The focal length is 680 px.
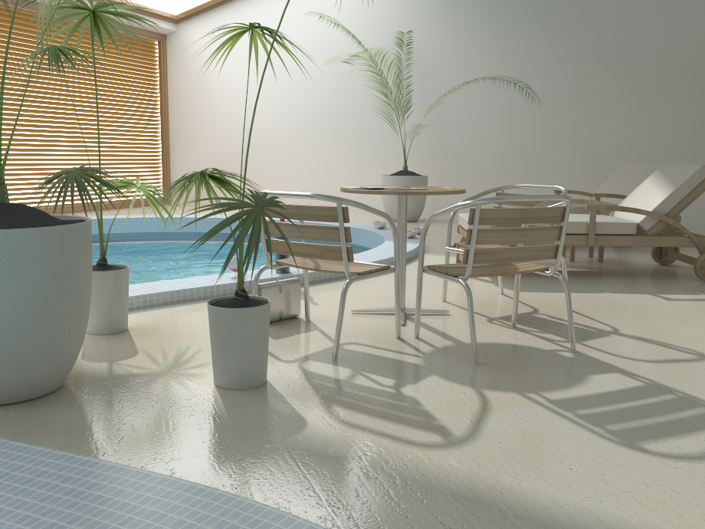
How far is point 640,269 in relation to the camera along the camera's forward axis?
5.59 meters

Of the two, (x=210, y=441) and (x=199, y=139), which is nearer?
(x=210, y=441)

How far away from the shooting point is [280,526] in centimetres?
151

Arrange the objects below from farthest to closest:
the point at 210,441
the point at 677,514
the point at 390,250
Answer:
the point at 390,250 → the point at 210,441 → the point at 677,514

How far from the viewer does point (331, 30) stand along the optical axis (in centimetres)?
1070

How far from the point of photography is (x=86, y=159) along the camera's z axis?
10808 mm

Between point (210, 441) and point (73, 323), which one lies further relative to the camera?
point (73, 323)

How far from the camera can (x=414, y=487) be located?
6.11 feet

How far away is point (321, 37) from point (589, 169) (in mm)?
4631

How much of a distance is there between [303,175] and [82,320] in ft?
29.1

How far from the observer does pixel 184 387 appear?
2.64 m

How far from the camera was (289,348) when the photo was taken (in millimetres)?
3194

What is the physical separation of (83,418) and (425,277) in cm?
317

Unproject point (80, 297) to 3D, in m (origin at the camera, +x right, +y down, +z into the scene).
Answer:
(-1.00, 0.12, 2.51)

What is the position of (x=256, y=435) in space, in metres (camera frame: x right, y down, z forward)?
(-0.31, 0.55, 2.20)

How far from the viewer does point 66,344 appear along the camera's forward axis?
2485 millimetres

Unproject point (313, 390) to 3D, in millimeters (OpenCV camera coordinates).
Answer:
(-152, 486, 2623)

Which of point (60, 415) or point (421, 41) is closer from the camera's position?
point (60, 415)

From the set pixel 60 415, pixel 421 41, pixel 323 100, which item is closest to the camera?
pixel 60 415

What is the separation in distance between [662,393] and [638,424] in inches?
14.9

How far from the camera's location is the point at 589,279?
5100mm

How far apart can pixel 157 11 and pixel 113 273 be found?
9.19m

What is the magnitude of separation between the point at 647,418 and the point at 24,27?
10052 millimetres
